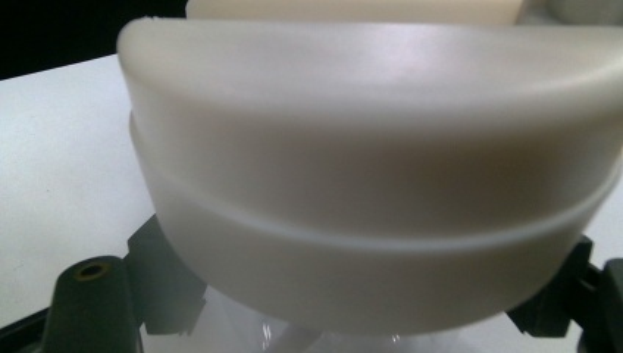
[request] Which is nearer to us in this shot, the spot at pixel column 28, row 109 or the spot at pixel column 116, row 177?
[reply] the spot at pixel column 116, row 177
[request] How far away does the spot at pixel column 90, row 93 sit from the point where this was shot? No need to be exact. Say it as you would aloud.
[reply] thirty centimetres
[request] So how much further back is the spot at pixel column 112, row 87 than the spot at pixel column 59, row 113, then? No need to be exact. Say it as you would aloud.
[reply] five centimetres
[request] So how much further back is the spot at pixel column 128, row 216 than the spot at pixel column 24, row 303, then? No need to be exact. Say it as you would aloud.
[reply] four centimetres
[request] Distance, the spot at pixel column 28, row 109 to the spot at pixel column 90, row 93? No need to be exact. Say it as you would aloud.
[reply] five centimetres
